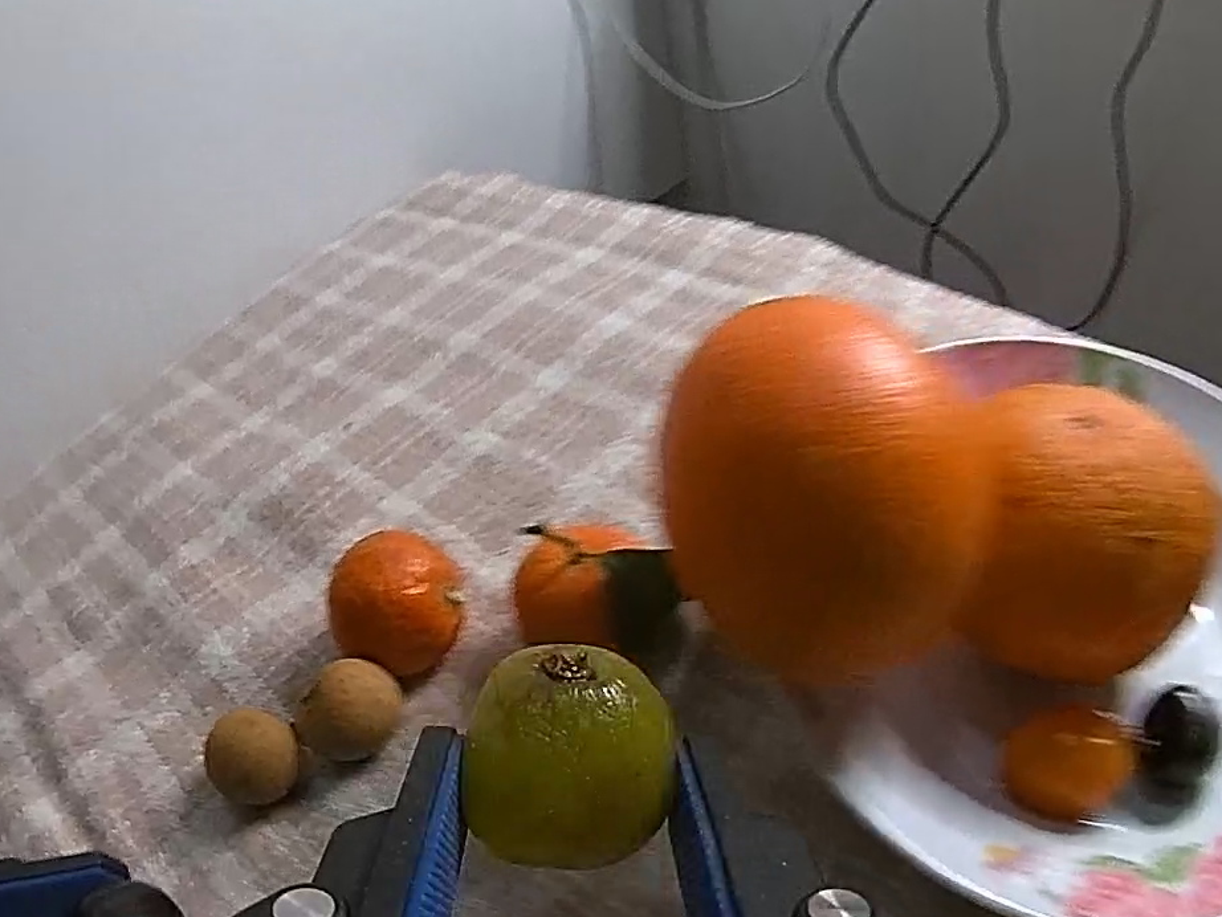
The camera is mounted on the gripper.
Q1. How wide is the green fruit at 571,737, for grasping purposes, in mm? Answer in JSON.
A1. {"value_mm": 29}

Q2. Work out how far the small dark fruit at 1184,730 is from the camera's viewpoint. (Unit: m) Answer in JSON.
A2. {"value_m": 0.137}

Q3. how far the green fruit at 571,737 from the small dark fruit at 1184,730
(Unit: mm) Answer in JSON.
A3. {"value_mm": 139}

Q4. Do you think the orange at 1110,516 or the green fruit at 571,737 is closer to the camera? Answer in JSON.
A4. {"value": "green fruit"}

